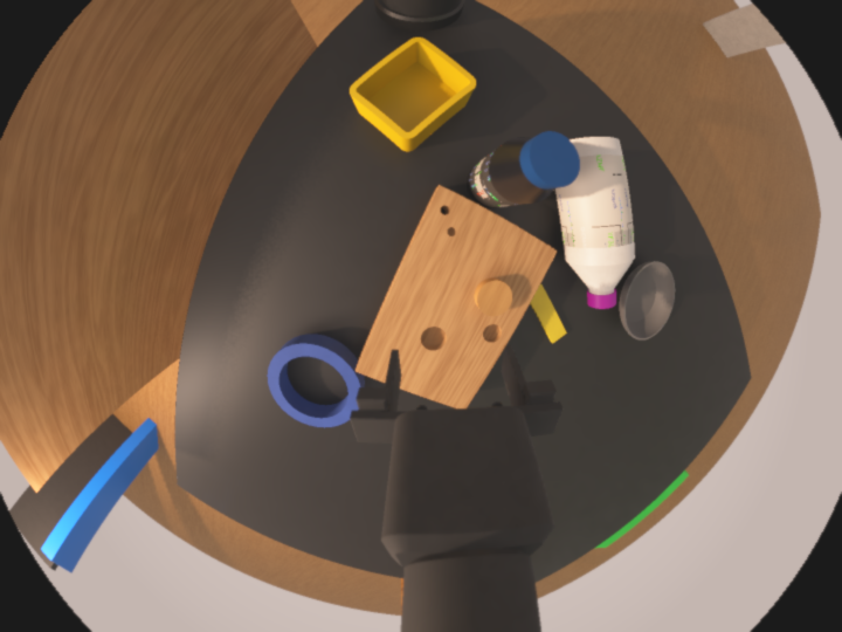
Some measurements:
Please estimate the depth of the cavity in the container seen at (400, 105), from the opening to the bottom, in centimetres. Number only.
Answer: 3.7
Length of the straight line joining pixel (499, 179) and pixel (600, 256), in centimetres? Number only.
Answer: 11.4
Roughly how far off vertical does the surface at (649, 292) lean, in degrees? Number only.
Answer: 89
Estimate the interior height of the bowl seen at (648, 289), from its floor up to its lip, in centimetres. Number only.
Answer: 2.2
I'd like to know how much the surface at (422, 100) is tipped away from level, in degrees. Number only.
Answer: 0
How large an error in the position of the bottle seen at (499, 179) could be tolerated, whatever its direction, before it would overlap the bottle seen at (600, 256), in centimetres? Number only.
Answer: 3.1
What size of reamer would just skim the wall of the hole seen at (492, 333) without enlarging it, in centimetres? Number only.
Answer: 1.8
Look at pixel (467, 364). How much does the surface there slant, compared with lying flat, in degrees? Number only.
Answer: 0
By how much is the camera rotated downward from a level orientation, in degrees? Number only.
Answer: 71
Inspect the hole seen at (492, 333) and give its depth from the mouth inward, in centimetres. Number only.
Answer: 0.7
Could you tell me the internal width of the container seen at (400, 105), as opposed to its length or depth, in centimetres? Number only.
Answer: 5.9
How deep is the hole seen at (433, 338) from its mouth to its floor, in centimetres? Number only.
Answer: 1.0
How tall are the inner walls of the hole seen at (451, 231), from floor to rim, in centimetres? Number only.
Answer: 0.4
